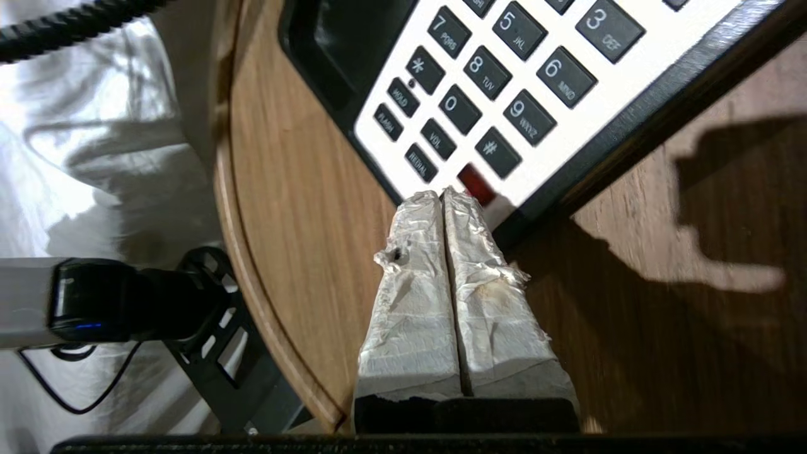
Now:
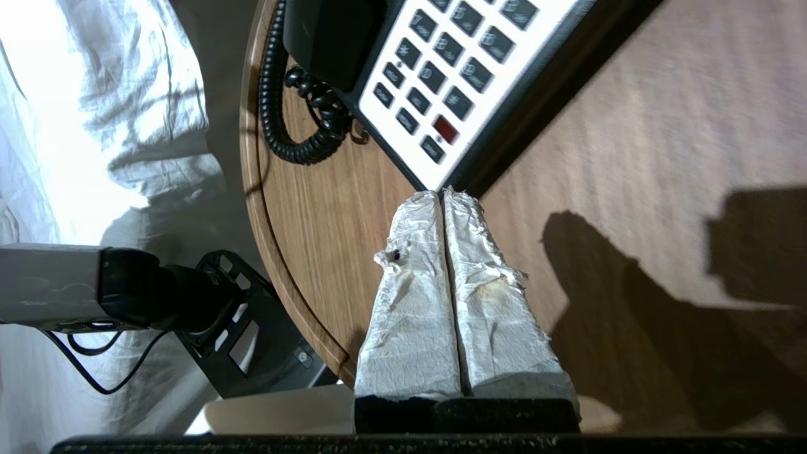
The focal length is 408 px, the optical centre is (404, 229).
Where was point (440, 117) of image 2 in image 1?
[469, 167]
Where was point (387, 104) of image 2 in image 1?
[392, 136]
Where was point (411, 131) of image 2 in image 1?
[426, 178]
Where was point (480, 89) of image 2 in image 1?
[533, 140]
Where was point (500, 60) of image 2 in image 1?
[572, 104]
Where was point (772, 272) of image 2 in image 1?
out of view
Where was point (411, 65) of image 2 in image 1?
[428, 87]
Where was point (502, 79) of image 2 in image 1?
[569, 133]
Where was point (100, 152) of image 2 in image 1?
[54, 147]
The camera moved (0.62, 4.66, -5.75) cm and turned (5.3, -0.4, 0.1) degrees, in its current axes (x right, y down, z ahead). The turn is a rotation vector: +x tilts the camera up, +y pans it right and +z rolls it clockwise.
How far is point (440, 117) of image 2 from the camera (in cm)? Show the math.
Same point in image 1: (469, 167)
Lens distortion: small
Without the rotation = (469, 167) rotated by (-5.3, 0.4, -0.1) degrees = (471, 205)
Disparity in y = 205 - 117 = 88 px
Pixels from centre = 205 - 229 = -24 px
Depth = (focal length * move down - pixels from centre * move ahead) / disparity = (408 * 4.66 - (-24) * (-5.75)) / 88 = (1901.28 - 138) / 88 = 1763.28 / 88 = 20.0 cm
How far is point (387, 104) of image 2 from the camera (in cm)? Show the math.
Same point in image 1: (392, 136)
Lens distortion: small
Without the rotation = (392, 136) rotated by (-5.3, 0.4, -0.1) degrees = (395, 175)
Disparity in y = 175 - 104 = 71 px
Pixels from centre = 175 - 229 = -54 px
Depth = (focal length * move down - pixels from centre * move ahead) / disparity = (408 * 4.66 - (-54) * (-5.75)) / 71 = (1901.28 - 310.5) / 71 = 1590.78 / 71 = 22.4 cm
